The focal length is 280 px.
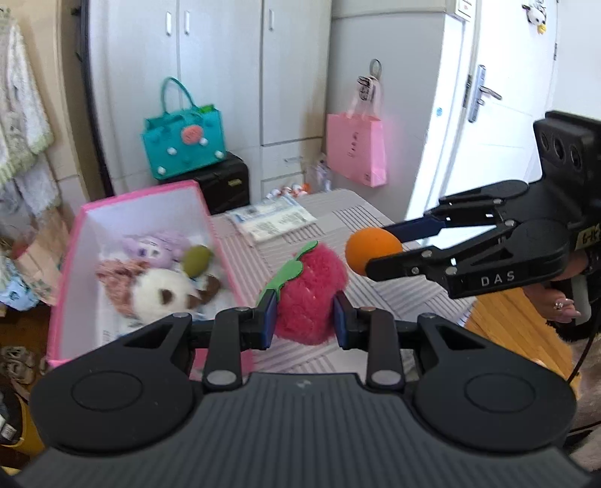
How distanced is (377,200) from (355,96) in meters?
0.431

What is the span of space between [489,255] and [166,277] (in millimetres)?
292

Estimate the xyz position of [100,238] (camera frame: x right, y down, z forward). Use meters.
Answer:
(-0.329, 0.010, 0.371)

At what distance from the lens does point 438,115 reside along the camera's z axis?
0.762m

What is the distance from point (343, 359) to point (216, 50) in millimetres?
1085

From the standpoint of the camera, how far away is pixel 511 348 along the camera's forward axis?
2.884 ft

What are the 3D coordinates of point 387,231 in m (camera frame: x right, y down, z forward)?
(0.070, -0.001, 0.223)

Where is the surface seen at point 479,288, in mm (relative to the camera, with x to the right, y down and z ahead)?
(96, 31, 129)

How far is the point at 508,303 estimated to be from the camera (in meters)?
1.095

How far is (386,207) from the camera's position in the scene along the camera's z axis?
1.074 meters

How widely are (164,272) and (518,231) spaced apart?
12.72 inches

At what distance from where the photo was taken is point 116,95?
2.512 feet

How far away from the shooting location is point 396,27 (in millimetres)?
749

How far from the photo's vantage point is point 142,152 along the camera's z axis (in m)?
0.946

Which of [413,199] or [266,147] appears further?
[266,147]

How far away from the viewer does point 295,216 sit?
50.4 cm

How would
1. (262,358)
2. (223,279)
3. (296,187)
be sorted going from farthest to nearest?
(296,187) > (223,279) > (262,358)

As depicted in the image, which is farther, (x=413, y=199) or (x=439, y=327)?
(x=413, y=199)

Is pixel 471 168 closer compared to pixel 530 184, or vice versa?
pixel 530 184

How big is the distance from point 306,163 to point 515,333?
1.337m

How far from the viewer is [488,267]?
0.404 ft

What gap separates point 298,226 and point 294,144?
36.06 inches

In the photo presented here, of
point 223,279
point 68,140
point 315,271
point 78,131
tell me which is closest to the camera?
point 315,271
